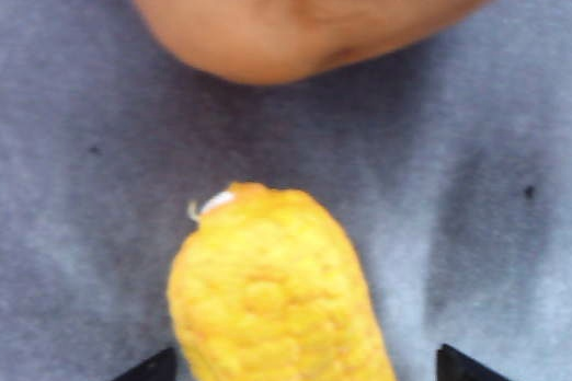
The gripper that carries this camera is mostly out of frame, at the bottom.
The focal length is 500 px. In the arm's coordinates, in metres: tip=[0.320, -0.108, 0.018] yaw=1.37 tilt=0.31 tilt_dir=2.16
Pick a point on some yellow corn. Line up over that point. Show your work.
Yellow corn: pixel (288, 372)
Spot straight below the gripper: (306, 362)
Gap right in the picture: about -0.010 m
Gap up in the picture: about 0.009 m, ignoring height (the point only appears below the landing spot because of the viewpoint)
Picture right, in the arm's axes = (cos(yaw), sin(yaw)) = (cos(1.37), sin(1.37)) = (0.199, 0.980)
Picture up, in the arm's axes = (-sin(yaw), cos(yaw)) = (-0.980, 0.199)
Move = gap right * picture right + gap up * picture up = -0.010 * (0.199, 0.980) + 0.009 * (-0.980, 0.199) = (-0.011, -0.008) m
Goal = tip + move = (0.320, -0.108) + (-0.011, -0.008) = (0.309, -0.116) m
Length of the move = sqrt((-0.011)^2 + (-0.008)^2) = 0.014 m
Already lined up (within 0.02 m)? 0.014 < 0.02, so yes
